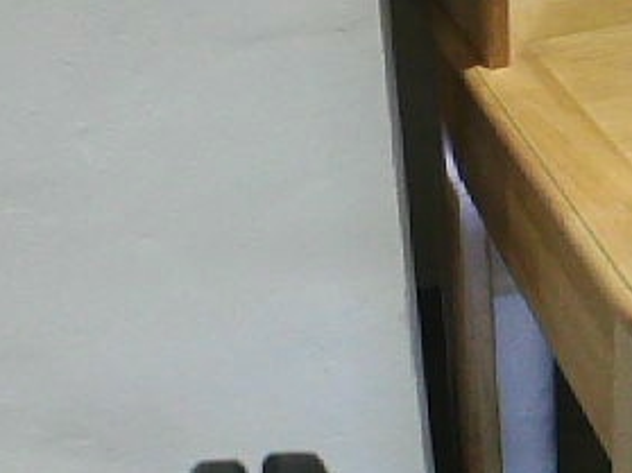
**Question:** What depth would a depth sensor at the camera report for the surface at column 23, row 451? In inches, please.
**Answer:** 33.5 inches.

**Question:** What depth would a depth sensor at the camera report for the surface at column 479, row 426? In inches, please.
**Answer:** 45.2 inches.

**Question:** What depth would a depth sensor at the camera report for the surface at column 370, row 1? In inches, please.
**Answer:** 27.9 inches.

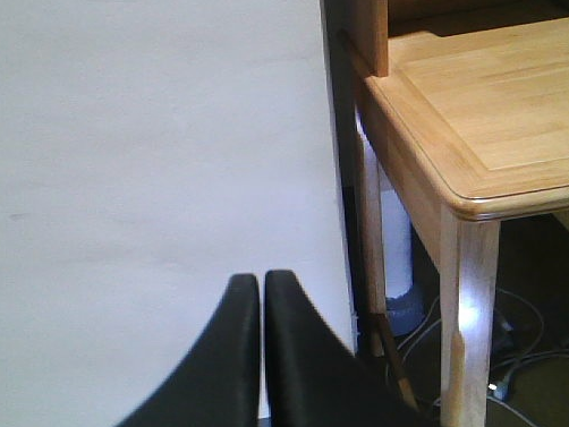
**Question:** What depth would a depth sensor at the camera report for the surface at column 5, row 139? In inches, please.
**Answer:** 28.5 inches.

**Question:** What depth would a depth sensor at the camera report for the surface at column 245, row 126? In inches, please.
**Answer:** 29.3 inches.

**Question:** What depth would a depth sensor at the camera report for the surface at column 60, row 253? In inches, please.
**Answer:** 32.8 inches.

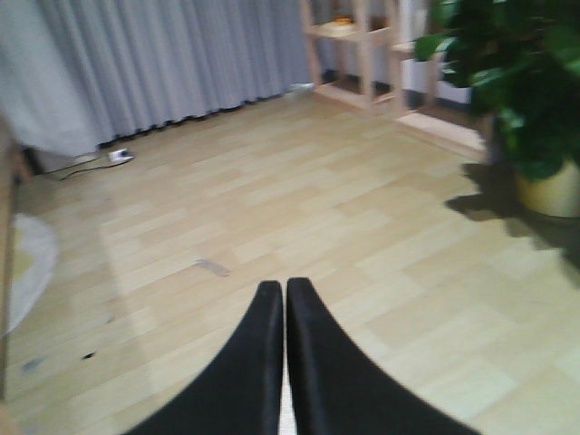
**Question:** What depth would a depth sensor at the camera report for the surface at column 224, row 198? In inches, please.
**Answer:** 85.2 inches.

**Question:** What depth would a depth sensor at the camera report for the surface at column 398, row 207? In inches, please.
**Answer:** 74.2 inches.

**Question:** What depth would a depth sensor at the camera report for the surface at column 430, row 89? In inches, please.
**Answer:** 102.7 inches.

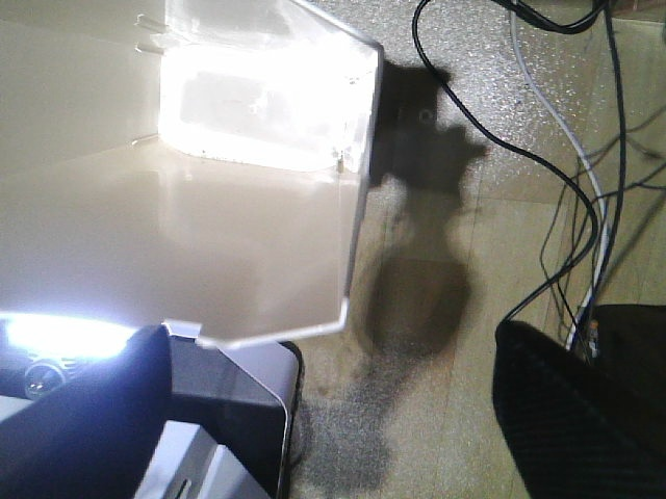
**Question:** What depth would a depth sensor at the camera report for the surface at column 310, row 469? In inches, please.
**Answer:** 35.5 inches.

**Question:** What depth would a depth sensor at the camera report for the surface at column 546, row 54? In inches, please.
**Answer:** 27.3 inches.

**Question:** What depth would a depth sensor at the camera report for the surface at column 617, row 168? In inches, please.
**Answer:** 28.8 inches.

